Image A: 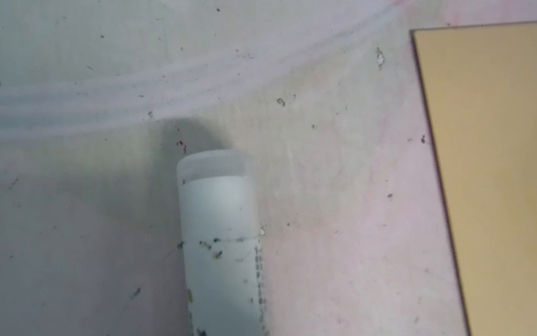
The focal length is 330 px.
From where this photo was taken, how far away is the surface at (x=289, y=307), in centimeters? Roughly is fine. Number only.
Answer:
12
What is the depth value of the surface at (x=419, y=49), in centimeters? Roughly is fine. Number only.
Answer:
16
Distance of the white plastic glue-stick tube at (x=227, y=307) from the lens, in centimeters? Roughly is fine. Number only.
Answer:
9
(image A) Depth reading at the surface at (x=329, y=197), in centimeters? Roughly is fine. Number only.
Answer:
13
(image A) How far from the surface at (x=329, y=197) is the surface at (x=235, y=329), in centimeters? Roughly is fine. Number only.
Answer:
6
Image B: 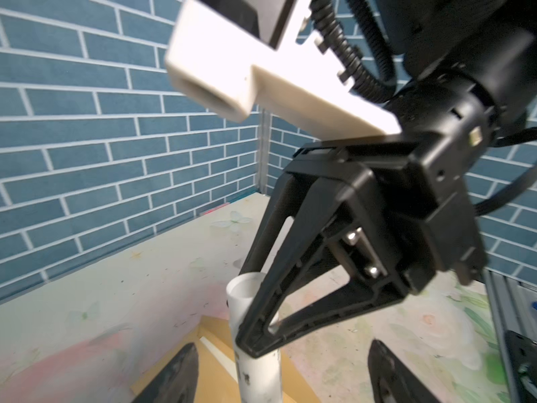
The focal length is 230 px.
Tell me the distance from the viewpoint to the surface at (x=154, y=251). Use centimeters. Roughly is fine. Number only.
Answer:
52
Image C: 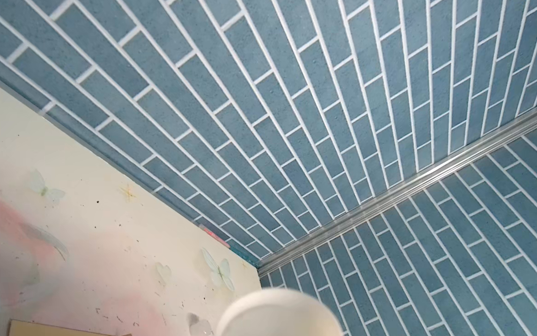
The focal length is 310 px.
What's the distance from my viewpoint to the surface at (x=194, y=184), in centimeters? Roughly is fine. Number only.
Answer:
64
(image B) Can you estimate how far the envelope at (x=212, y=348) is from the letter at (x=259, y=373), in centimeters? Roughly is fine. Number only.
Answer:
27
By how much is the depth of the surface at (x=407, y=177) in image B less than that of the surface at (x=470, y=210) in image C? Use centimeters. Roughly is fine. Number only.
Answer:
66
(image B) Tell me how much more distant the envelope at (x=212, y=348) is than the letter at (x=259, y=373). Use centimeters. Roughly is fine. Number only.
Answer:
22
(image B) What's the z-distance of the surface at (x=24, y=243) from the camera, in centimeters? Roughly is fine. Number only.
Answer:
41
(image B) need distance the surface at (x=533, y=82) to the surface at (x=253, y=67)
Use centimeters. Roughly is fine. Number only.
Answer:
14
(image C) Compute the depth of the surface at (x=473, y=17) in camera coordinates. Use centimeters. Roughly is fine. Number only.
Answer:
57
